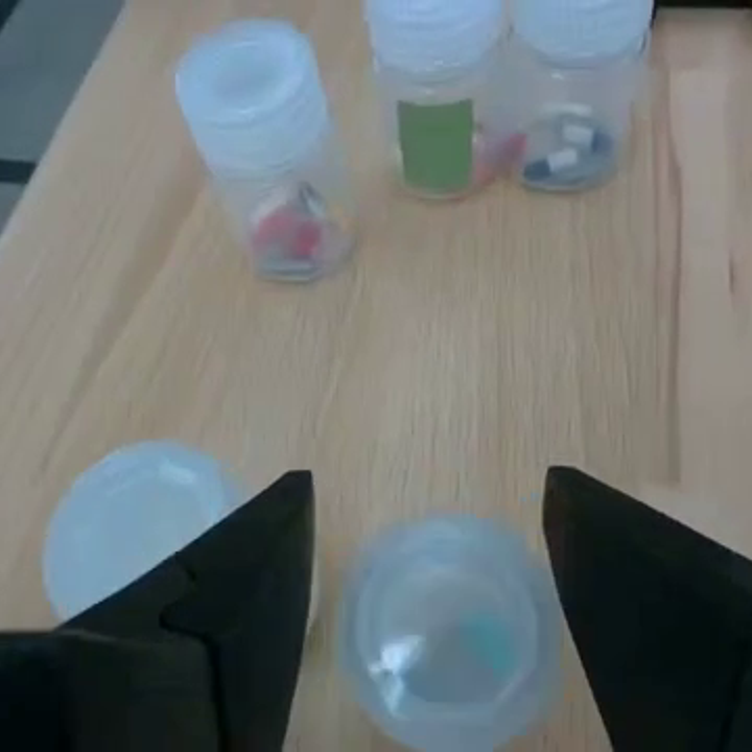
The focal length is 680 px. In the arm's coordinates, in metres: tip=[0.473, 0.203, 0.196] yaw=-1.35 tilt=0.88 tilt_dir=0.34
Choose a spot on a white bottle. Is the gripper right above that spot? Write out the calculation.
White bottle: at (435, 38)
Where the gripper would land: (444, 585)
Offset right in the picture: about 0.007 m
Offset up in the picture: about 0.115 m
Picture right, in the arm's axes = (cos(yaw), sin(yaw)) = (cos(-1.35), sin(-1.35)) = (0.219, -0.976)
Picture up, in the arm's axes = (-sin(yaw), cos(yaw)) = (0.976, 0.219)
Move = offset right * picture right + offset up * picture up = 0.007 * (0.219, -0.976) + 0.115 * (0.976, 0.219) = (0.114, 0.018) m
New position = tip + move = (0.473, 0.203) + (0.114, 0.018) = (0.587, 0.221) m
Distance to move = sqrt(0.114^2 + 0.018^2) = 0.115 m
Lined up (within 0.02 m)? 0.115 >= 0.02, so no
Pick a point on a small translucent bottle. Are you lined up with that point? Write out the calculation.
Small translucent bottle: at (249, 92)
Where the gripper would land: (444, 585)
Offset right in the picture: about -0.036 m
Offset up in the picture: about 0.099 m
Picture right, in the arm's axes = (cos(yaw), sin(yaw)) = (cos(-1.35), sin(-1.35)) = (0.219, -0.976)
Picture up, in the arm's axes = (-sin(yaw), cos(yaw)) = (0.976, 0.219)
Move = offset right * picture right + offset up * picture up = -0.036 * (0.219, -0.976) + 0.099 * (0.976, 0.219) = (0.089, 0.057) m
New position = tip + move = (0.473, 0.203) + (0.089, 0.057) = (0.562, 0.260) m
Distance to move = sqrt(0.089^2 + 0.057^2) = 0.106 m
Lined up (within 0.02 m)? 0.106 >= 0.02, so no
